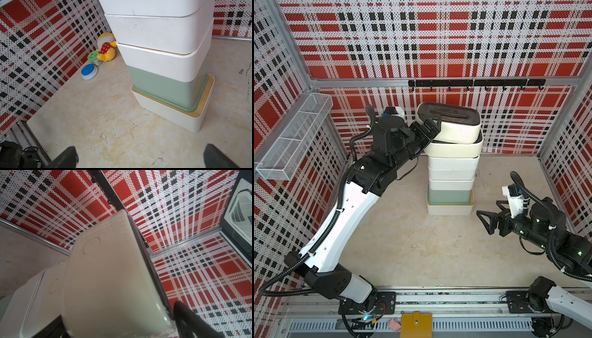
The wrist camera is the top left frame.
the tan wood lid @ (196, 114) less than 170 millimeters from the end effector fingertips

nope

